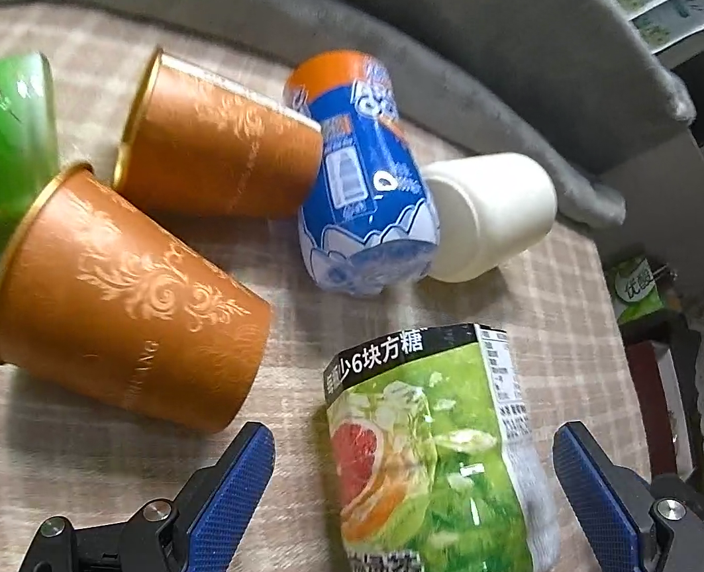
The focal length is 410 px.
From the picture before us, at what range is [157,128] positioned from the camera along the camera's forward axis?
120mm

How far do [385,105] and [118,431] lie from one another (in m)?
0.19

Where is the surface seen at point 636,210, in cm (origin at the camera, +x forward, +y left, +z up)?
(50.1, -42.2, 12.5)

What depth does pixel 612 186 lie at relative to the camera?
0.45 metres

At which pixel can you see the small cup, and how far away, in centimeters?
(489, 214), 19.9 centimeters

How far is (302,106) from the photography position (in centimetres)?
19.5

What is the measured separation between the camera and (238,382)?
11.7cm

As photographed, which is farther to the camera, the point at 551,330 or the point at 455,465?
the point at 551,330

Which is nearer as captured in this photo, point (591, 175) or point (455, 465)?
point (455, 465)

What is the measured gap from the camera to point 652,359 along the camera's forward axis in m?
0.59

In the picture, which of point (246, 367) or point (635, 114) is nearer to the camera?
point (246, 367)

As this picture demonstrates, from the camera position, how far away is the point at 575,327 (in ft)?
1.09

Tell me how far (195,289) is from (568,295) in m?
0.34

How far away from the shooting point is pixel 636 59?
0.27 meters

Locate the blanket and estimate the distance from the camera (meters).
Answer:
(489, 287), 0.281 meters

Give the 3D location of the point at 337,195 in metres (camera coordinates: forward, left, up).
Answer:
(0.166, 0.007, 0.037)

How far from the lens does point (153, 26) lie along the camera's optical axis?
0.21 metres

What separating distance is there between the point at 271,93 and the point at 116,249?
184 mm

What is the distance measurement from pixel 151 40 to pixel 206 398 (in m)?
0.23

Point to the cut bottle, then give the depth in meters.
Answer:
(436, 473), 0.111 meters
